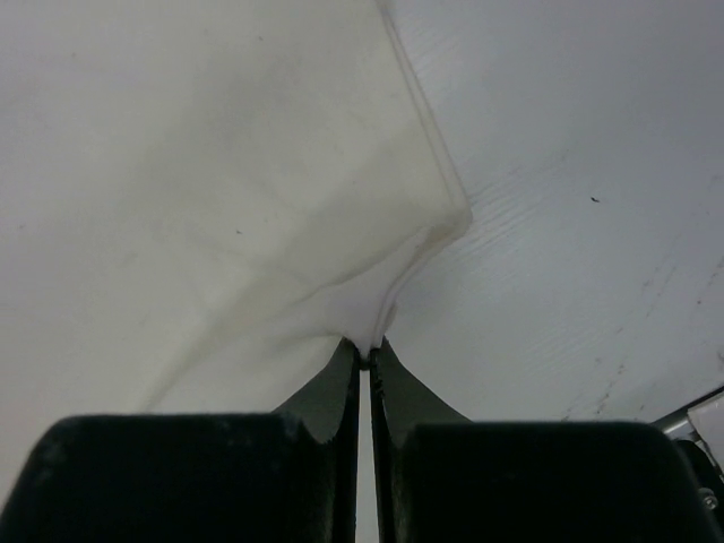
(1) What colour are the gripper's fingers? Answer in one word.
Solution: Black
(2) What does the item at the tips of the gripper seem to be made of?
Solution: It seems to be made of thin, soft fabric.
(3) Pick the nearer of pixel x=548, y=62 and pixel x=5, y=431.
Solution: Pixel x=548, y=62, by the look of it.
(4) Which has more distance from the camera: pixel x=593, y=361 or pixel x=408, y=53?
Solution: Pixel x=593, y=361 is farther.
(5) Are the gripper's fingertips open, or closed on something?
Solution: Closed on something
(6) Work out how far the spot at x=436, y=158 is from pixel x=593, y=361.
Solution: About 0.155 m.
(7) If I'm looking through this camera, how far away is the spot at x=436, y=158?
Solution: Around 0.244 m.
